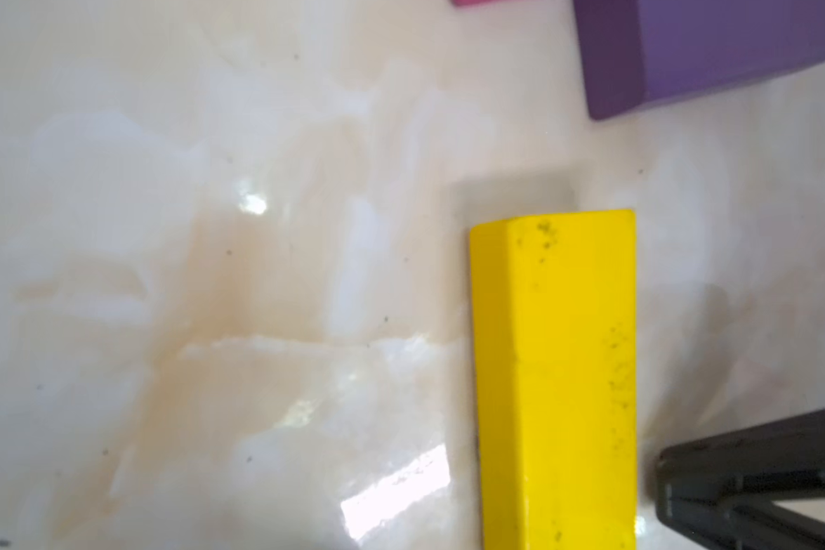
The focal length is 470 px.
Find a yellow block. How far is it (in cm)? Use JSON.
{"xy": [552, 265], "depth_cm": 8.6}
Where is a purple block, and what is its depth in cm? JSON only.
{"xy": [701, 13], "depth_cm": 9.2}
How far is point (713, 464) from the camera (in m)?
0.11
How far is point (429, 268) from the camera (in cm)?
9.5
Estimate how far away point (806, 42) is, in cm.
10.1
